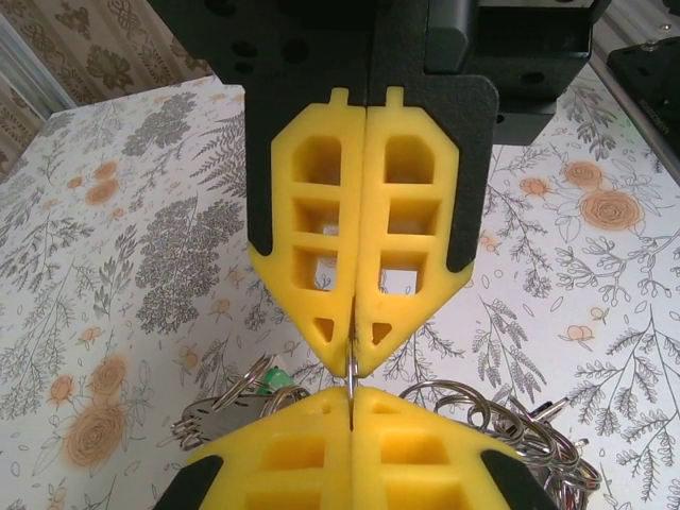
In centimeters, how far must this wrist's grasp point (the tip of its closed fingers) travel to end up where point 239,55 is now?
8.9

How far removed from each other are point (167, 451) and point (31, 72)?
640mm

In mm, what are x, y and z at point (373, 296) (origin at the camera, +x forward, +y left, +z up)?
(93, -7, -9)

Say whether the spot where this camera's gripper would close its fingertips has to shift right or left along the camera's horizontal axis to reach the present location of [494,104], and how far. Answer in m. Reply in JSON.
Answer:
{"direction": "right", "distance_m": 0.028}

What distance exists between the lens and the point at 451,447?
6.5 centimetres

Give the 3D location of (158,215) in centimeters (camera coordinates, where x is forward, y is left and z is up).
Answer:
(41.5, 18.6, 4.1)

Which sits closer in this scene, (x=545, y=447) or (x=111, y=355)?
(x=545, y=447)

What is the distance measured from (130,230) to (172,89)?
0.269 metres

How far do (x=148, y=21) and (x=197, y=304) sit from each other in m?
0.466

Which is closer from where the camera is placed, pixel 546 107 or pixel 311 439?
pixel 311 439

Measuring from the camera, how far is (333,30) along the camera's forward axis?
3.41 inches

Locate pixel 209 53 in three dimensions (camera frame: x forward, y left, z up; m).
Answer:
(0.103, 0.033, 0.050)

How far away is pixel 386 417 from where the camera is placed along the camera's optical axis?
0.245ft

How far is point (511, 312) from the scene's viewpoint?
0.889 ft

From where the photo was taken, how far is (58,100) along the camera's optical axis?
65.5cm

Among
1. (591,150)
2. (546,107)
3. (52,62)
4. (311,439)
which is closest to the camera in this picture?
(311,439)

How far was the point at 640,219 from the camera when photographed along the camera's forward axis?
11.47 inches

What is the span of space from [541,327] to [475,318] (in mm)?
40

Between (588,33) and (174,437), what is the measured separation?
0.972ft

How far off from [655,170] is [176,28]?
0.354m

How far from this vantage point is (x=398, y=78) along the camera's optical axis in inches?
3.27

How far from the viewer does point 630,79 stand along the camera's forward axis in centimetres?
36.8

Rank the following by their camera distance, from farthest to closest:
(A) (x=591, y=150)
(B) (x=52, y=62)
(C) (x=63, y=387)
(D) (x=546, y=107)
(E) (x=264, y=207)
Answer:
1. (B) (x=52, y=62)
2. (A) (x=591, y=150)
3. (C) (x=63, y=387)
4. (D) (x=546, y=107)
5. (E) (x=264, y=207)

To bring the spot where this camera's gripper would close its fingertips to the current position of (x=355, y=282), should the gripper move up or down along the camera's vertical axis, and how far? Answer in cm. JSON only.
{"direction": "up", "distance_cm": 2.8}

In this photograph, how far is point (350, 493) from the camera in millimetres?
55

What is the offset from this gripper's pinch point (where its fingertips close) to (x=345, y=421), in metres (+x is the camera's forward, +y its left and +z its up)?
(-0.020, 0.001, 0.005)

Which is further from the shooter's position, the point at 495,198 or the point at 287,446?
the point at 495,198
